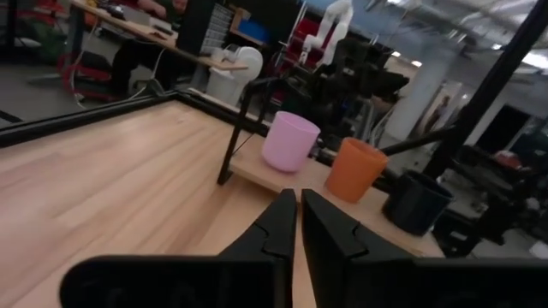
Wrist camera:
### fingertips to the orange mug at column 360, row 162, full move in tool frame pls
0.137 metres to the right, 0.119 metres down, 0.355 metres forward

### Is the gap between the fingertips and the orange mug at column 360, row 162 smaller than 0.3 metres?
No

